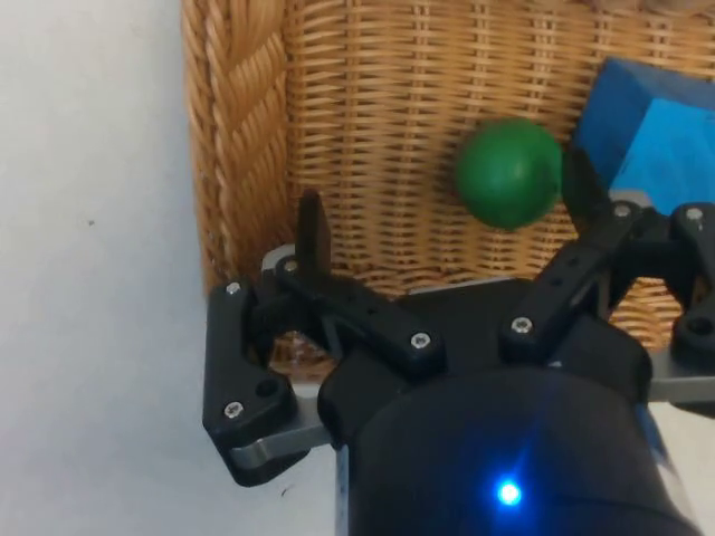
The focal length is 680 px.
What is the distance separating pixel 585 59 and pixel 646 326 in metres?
0.134

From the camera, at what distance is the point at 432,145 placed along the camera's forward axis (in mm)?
294

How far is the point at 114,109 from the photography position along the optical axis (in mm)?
296

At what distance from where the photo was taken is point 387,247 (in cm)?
32.4

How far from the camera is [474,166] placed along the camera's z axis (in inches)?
10.64

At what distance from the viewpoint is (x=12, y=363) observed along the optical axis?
1.245 ft

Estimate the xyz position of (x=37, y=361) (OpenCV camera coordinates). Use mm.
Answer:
(-178, 45, 379)

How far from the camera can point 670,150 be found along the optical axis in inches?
9.38

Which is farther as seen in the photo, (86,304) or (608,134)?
(86,304)

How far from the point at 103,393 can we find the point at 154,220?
125 millimetres

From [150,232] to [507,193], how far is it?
173 millimetres

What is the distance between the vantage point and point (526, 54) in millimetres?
275

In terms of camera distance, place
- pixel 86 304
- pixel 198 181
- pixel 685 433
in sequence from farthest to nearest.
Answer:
pixel 685 433 > pixel 86 304 > pixel 198 181

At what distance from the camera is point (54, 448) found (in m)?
0.420

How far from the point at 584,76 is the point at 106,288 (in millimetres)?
249

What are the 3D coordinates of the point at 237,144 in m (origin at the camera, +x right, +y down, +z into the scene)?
(-0.045, -0.049, 0.248)

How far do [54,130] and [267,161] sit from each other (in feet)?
0.329

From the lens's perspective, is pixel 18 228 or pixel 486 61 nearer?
pixel 486 61

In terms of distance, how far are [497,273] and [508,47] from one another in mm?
109

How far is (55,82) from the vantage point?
0.944 ft

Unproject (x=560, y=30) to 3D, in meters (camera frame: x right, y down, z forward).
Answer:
(0.079, -0.098, 0.270)

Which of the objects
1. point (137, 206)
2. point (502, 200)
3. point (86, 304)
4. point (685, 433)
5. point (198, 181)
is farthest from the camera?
point (685, 433)
